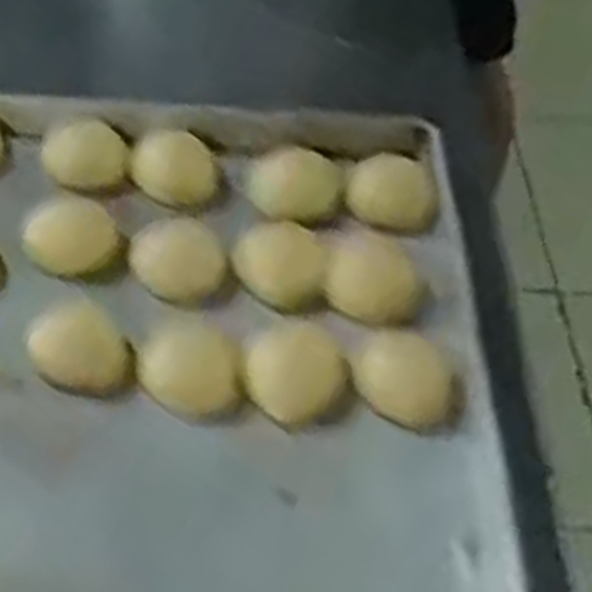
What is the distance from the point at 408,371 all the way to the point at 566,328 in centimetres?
122.3

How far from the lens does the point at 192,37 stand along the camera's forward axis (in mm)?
967

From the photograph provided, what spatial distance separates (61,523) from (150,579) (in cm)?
5.5

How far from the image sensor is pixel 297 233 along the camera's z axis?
0.703 m

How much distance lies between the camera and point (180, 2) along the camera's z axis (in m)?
0.939

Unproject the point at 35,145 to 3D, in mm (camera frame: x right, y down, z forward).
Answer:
(-169, -97, 753)

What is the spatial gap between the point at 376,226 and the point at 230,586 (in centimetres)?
26.2

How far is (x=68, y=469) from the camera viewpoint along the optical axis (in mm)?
623

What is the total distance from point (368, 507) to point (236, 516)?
0.069 m

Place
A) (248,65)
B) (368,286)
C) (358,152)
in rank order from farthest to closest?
1. (248,65)
2. (358,152)
3. (368,286)

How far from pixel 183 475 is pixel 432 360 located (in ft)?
0.504

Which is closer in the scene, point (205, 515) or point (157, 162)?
point (205, 515)

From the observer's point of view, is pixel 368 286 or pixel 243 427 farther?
pixel 368 286

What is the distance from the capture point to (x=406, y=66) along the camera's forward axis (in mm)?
1026

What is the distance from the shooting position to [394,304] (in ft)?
2.347

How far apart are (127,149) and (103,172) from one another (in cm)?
2.3

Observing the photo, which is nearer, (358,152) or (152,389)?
(152,389)

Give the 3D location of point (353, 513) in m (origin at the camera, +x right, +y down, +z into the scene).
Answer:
(0.029, 0.112, 0.629)

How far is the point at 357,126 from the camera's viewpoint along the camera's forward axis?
76.1 cm

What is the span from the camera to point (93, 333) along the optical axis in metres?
0.647

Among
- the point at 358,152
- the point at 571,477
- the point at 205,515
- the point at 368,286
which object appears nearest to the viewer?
the point at 205,515

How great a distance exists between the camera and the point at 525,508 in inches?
24.88

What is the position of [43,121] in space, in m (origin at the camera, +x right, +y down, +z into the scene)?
(-0.164, -0.114, 0.754)
